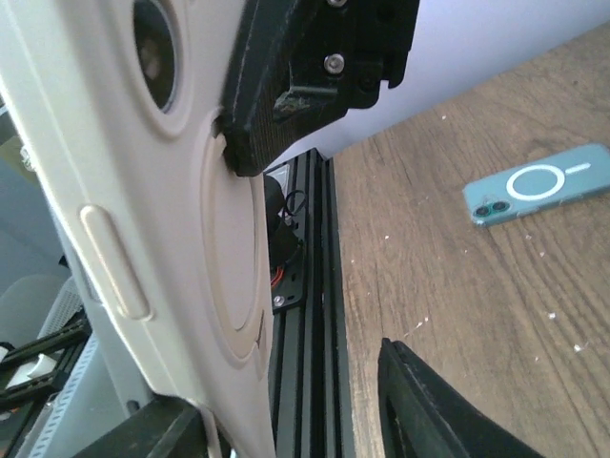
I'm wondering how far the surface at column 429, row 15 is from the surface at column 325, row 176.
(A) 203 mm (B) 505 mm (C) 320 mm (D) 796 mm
C
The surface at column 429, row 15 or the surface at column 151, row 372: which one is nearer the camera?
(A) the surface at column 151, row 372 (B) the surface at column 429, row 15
A
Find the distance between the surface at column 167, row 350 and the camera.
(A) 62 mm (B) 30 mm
A
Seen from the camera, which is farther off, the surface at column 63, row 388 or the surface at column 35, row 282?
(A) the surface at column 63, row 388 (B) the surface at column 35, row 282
B
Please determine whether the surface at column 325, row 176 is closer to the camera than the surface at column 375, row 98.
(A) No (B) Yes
A
